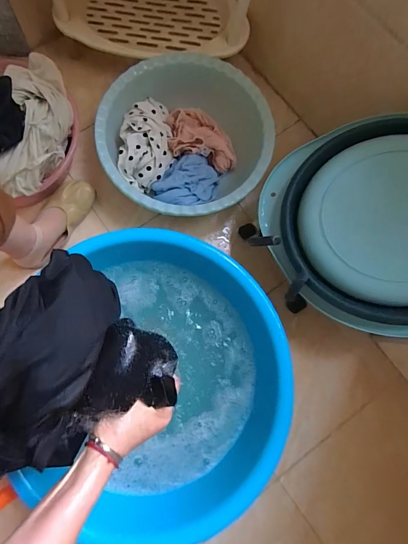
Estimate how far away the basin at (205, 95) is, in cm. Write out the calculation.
Opposite edges: (93, 135), (275, 135)
Actual size: about 42.0 cm
Size in the image = 275 - 93 = 182 px
Focal length: about 320 px
Depth = focal length * actual size / size in the image = 320 * 42.0 / 182 = 73.8 cm
